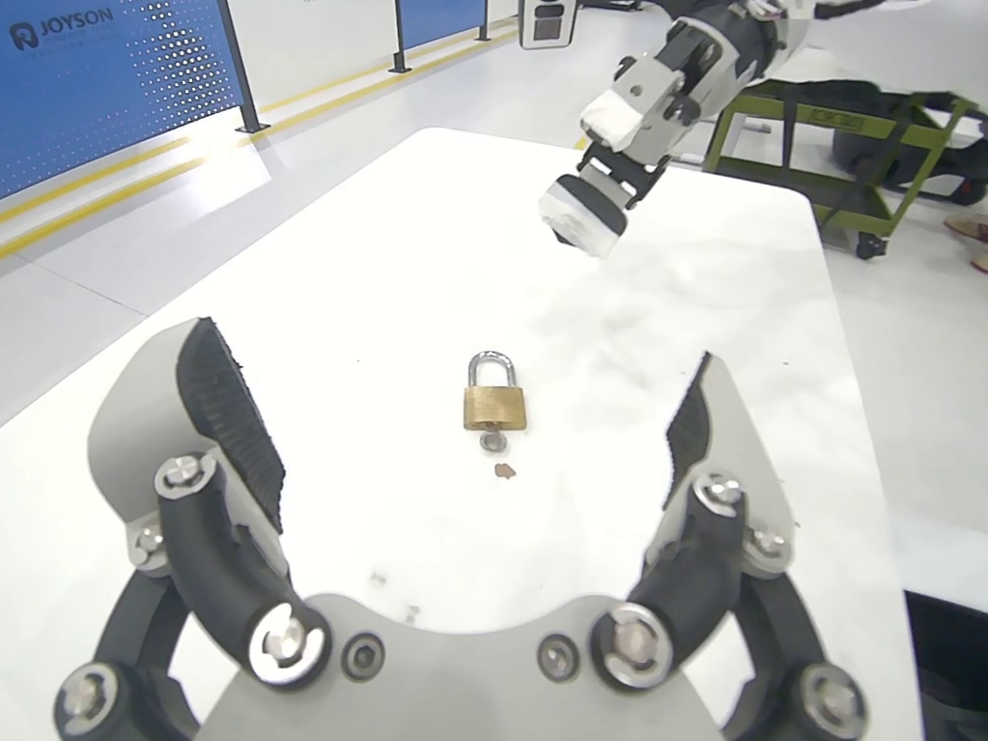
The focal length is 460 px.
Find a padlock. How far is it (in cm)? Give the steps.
Pixel: (492, 408)
Edges: (465, 391), (522, 391)
Apparent size = 522 - 465 = 57 px
Real size ~ 4.1 cm
Depth = focal length * real size / apparent size = 460 * 4.1 / 57 = 33.1 cm
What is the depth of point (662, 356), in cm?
39.0
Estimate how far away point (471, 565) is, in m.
0.26
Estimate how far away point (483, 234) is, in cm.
52.8
